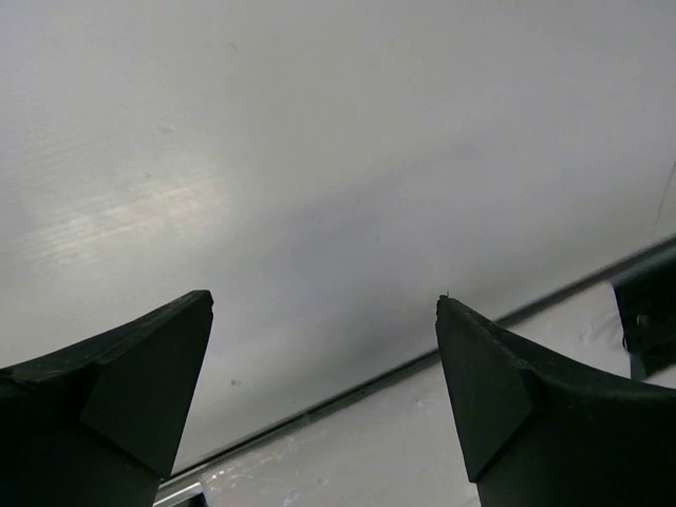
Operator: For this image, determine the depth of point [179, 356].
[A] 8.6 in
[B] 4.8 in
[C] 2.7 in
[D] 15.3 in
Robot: [B]
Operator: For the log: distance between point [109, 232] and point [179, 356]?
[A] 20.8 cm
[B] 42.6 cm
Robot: [A]
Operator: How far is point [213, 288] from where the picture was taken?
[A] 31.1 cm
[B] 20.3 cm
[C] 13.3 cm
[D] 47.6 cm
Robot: [A]
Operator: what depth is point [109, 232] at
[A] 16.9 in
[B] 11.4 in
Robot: [B]
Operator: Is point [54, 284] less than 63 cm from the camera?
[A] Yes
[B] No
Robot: [A]
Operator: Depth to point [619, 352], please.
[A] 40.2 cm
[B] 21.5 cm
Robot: [A]
